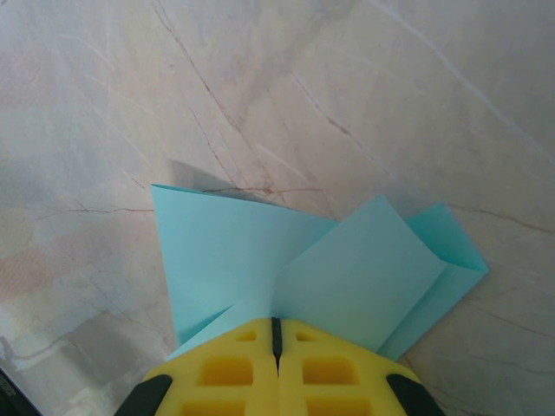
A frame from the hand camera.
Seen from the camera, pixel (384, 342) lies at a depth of 7.4 centimetres.
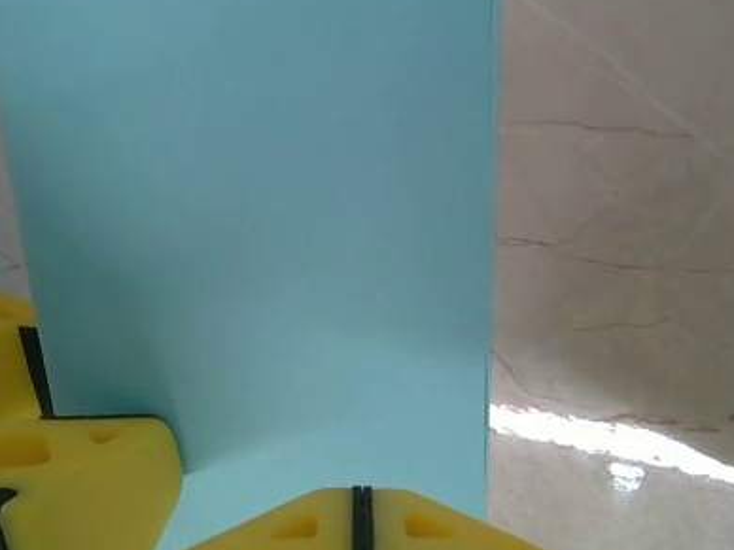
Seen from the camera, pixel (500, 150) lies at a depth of 10.2 centimetres.
